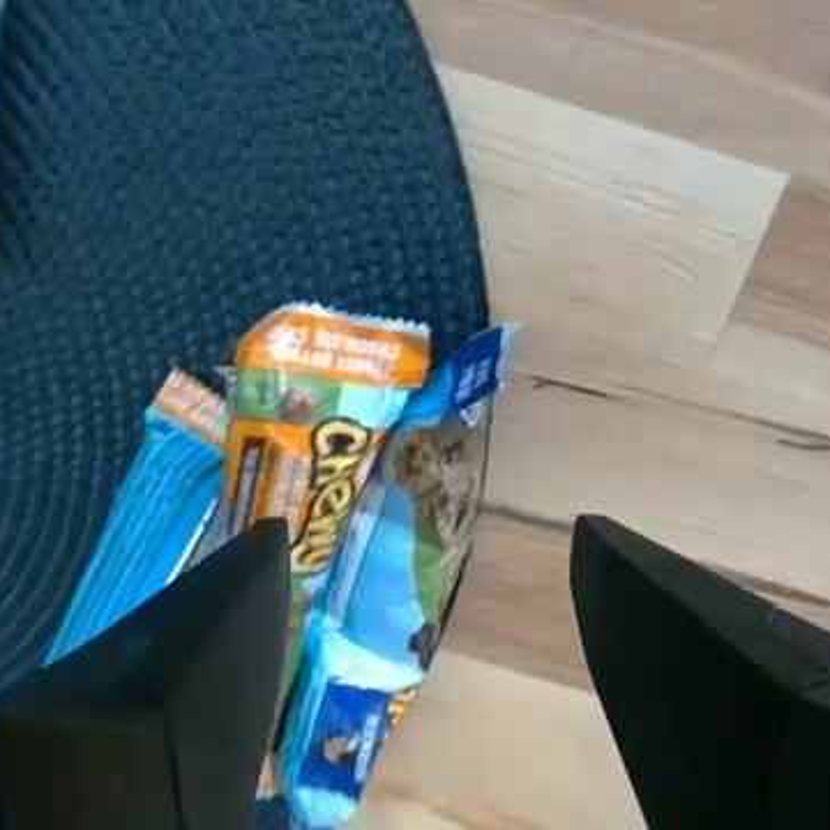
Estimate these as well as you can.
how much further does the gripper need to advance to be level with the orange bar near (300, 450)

I'd say 4.2 centimeters.

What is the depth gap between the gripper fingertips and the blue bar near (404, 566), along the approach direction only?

Roughly 4.0 centimeters.

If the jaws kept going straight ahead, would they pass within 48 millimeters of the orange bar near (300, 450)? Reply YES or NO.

YES.

